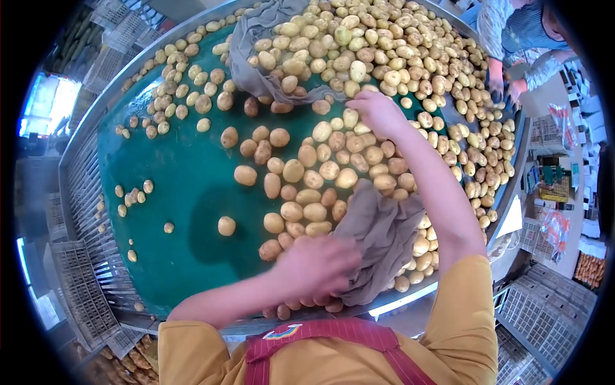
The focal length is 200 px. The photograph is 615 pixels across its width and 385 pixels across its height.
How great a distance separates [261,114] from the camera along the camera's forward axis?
1.467ft

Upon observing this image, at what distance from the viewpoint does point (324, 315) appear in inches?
17.47

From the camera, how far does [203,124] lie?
0.42 m

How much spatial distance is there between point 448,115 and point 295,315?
716mm

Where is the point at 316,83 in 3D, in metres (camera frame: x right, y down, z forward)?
(0.006, -0.277, 0.428)

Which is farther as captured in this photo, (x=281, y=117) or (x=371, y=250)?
(x=281, y=117)

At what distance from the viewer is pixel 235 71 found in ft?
1.25

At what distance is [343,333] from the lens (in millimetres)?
286

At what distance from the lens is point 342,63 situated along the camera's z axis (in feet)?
1.22

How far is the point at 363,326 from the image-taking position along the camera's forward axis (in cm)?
30.4

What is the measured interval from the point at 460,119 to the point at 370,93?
1.114 feet

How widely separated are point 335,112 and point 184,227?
0.51 meters

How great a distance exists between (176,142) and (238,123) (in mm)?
206

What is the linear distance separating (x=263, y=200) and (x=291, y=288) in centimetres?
24.3

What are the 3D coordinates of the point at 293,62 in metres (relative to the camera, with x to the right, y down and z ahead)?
(-0.044, -0.296, 0.361)

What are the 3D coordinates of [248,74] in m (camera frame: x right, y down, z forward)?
(-0.149, -0.280, 0.371)

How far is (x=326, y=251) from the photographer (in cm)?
30.9

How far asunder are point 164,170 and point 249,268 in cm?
38.2

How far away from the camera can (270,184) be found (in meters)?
0.43
